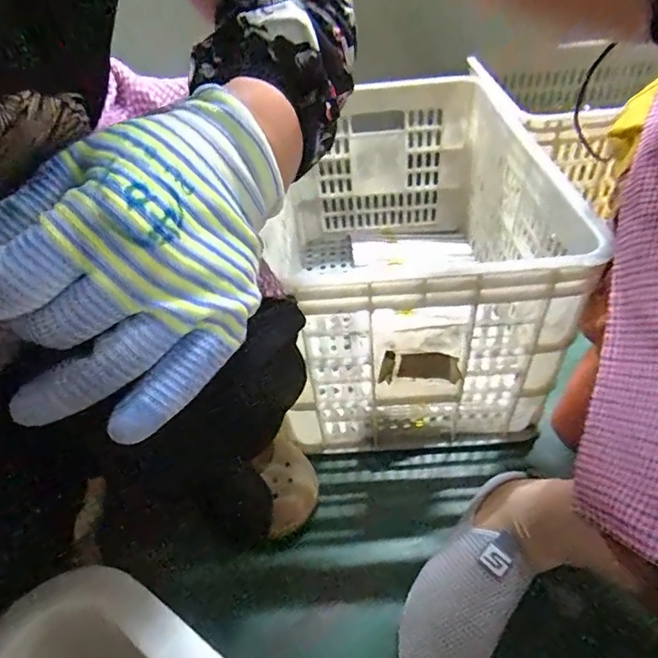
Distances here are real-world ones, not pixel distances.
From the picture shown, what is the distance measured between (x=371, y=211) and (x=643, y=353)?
24.81 inches

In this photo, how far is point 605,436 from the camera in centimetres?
34.0

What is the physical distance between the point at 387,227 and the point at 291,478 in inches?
21.57

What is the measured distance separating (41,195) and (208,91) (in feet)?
0.280

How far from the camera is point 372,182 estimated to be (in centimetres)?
86.6

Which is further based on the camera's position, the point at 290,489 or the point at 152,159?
the point at 290,489

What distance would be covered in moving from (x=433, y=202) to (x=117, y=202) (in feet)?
2.552

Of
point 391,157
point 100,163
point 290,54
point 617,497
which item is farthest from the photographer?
point 391,157

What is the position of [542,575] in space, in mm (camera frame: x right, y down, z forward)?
(186, 215, 399)

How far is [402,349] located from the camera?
19.13 inches

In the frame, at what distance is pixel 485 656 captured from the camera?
40.1 cm

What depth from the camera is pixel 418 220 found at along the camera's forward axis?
900 millimetres

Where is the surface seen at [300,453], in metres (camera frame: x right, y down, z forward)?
(-0.035, 0.155, 0.580)

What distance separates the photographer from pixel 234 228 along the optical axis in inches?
8.26

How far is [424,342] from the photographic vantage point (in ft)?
1.583

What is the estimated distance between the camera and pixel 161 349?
18.9 cm

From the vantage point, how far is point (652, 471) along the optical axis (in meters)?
0.291

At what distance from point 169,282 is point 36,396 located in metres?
0.066

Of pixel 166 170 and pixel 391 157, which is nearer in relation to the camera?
pixel 166 170

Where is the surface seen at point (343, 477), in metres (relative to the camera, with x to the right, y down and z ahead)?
(0.018, 0.188, 0.590)

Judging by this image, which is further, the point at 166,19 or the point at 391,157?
the point at 391,157

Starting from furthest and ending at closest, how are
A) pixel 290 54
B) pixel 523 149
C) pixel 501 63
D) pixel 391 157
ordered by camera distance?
pixel 501 63, pixel 391 157, pixel 523 149, pixel 290 54

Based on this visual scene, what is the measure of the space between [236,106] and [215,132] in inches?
0.66
